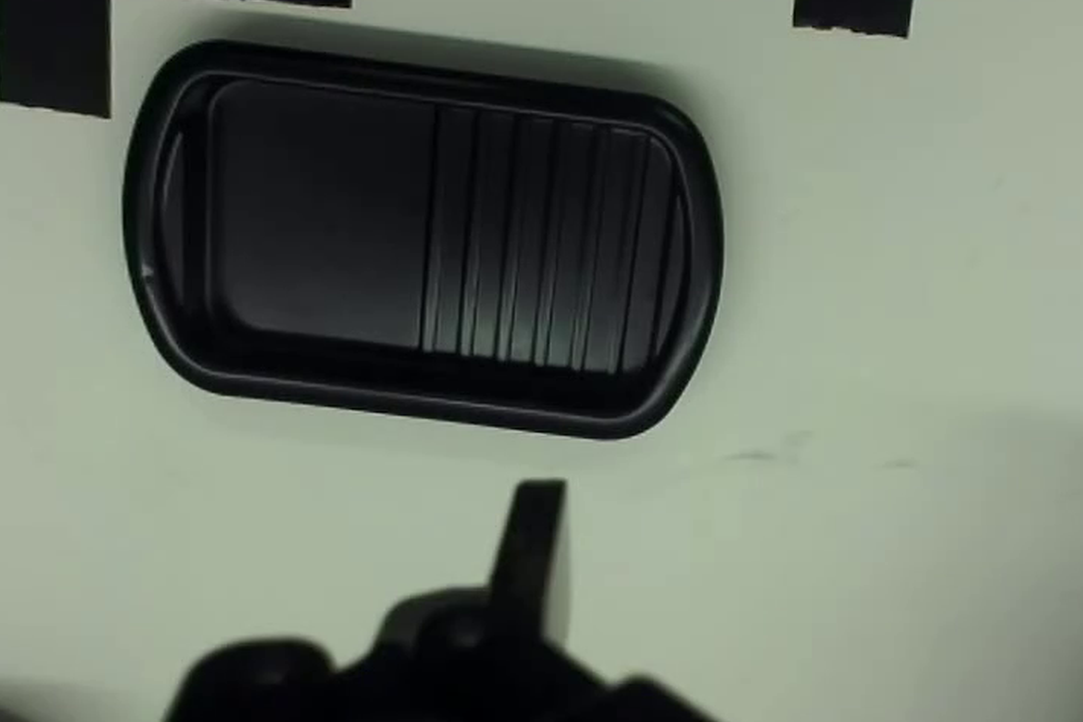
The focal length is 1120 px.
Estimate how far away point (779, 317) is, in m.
0.517
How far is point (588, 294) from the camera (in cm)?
51.1
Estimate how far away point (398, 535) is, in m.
0.553
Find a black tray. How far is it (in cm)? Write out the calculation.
Location: (428, 236)
Edge pixels: (125, 206), (719, 277)
Size in the image = sqrt((719 - 125)^2 + (277 - 206)^2) = 598 px
Real size ≈ 25.9 cm
Distance from the camera = focal length * real size / size in the image = 1120 * 25.9 / 598 = 48.5 cm
